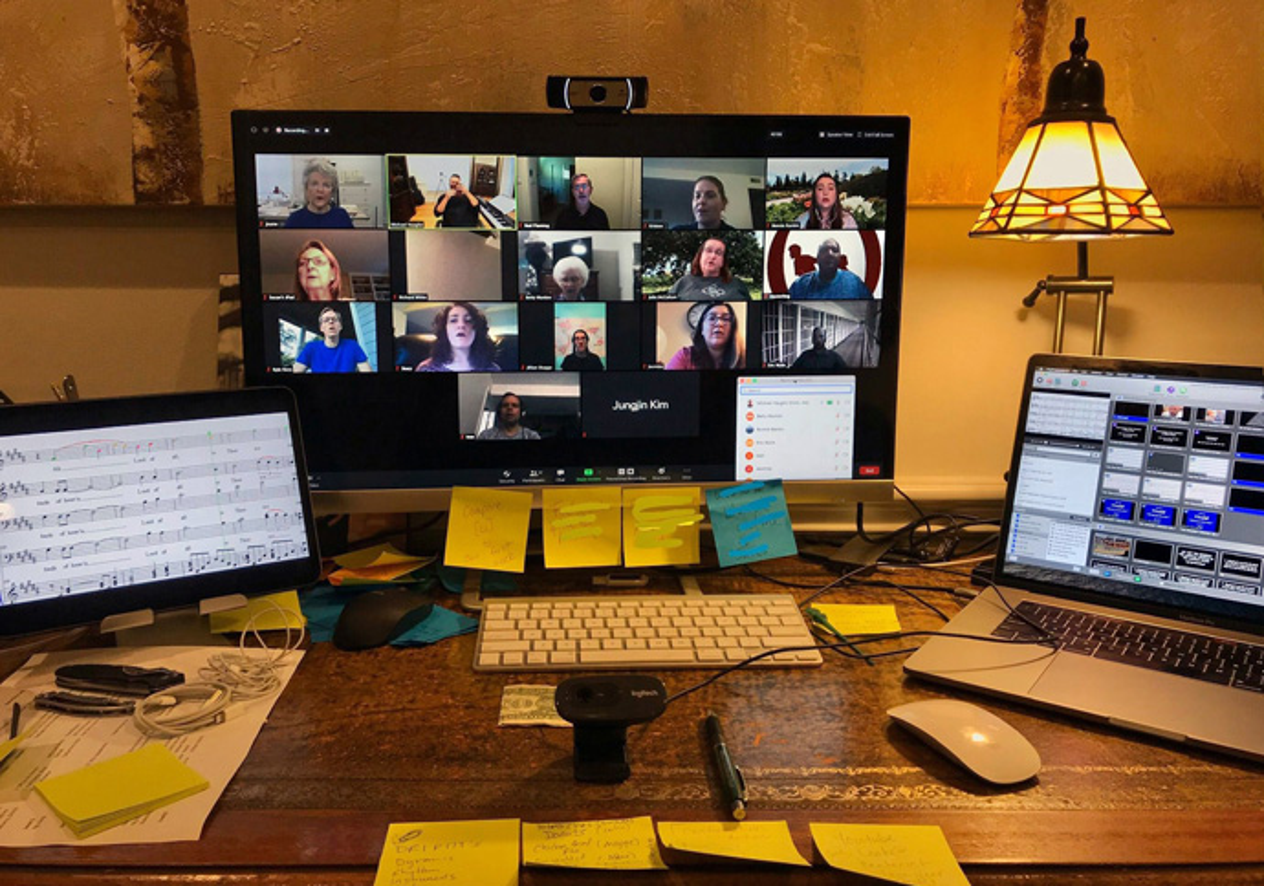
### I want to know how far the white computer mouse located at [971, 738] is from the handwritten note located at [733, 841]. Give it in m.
Approx. 0.180 m

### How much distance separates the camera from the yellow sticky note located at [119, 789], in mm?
Approx. 780 mm

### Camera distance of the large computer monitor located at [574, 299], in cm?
Approx. 107.7 cm

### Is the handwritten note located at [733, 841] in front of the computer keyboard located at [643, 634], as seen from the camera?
Yes

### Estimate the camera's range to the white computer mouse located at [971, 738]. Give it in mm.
Approx. 829 mm

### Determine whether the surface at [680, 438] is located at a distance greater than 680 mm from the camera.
Yes

